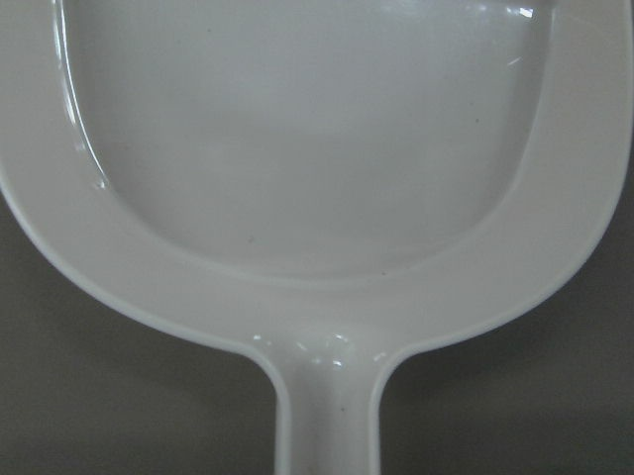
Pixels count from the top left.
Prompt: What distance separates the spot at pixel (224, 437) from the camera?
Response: 7.9 inches

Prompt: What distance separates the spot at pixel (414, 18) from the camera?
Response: 7.8 inches

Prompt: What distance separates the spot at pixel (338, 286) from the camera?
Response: 7.5 inches

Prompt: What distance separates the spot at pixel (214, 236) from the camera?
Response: 7.6 inches

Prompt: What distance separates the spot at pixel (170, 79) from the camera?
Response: 7.4 inches

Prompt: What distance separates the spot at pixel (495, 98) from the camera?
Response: 8.1 inches

